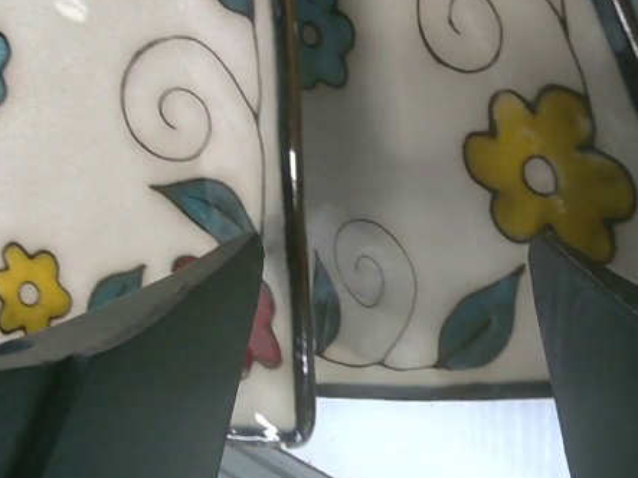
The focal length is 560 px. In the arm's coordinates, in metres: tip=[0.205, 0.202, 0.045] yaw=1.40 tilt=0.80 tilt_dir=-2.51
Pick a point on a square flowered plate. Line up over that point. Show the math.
Square flowered plate: pixel (115, 104)
Where the gripper would land: (446, 218)
Offset right in the picture ≈ -0.090 m
Offset up in the picture ≈ 0.031 m
Picture right, in the arm's axes = (cos(yaw), sin(yaw)) = (cos(1.40), sin(1.40)) = (0.170, 0.985)
Picture up, in the arm's axes = (-sin(yaw), cos(yaw)) = (-0.985, 0.170)
Move = offset right × picture right + offset up × picture up = -0.090 × (0.170, 0.985) + 0.031 × (-0.985, 0.170) = (-0.046, -0.083) m
Target = tip + move = (0.205, 0.202) + (-0.046, -0.083) = (0.159, 0.119) m
Distance to move = √((-0.046)² + (-0.083)²) = 0.095 m
Lined up before moving (within 0.02 m)? 0.095 ≥ 0.02, so no
